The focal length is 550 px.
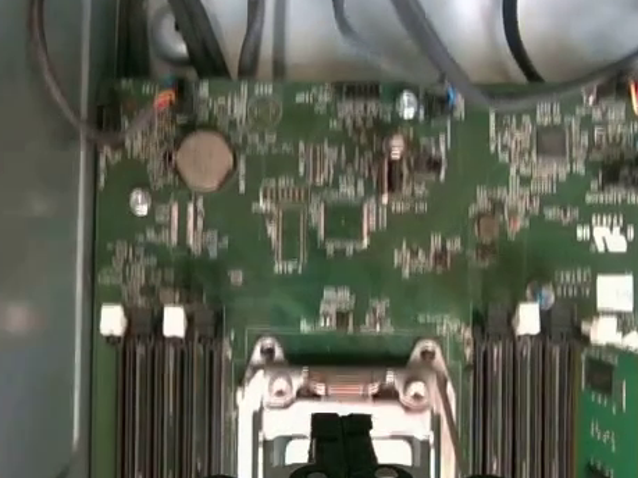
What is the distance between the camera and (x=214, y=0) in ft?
0.70

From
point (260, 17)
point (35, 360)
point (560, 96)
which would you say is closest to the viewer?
point (35, 360)

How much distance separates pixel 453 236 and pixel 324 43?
0.09 meters

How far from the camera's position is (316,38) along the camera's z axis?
0.690 ft

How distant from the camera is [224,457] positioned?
193 mm

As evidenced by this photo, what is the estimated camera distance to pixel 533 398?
19.1 centimetres

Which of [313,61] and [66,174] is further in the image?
[313,61]

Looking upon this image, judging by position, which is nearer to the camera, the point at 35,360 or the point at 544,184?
the point at 35,360

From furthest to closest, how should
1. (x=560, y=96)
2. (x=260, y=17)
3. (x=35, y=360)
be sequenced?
(x=260, y=17)
(x=560, y=96)
(x=35, y=360)

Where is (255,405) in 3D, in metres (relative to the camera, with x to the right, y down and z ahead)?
(-0.022, 0.057, 0.192)

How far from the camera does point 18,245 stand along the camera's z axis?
151 millimetres

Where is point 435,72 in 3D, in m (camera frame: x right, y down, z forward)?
(0.044, -0.063, 0.206)

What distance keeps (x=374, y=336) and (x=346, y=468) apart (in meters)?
0.08

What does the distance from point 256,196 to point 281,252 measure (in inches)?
0.85

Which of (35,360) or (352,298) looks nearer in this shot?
(35,360)

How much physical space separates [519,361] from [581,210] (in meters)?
0.06

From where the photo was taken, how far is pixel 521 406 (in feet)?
0.63

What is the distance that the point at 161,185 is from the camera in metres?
0.20

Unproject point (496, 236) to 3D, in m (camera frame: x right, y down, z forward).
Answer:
(0.063, -0.001, 0.195)

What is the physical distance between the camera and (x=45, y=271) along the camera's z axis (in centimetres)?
16.6

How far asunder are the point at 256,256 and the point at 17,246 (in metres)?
0.08

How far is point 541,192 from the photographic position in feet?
0.64
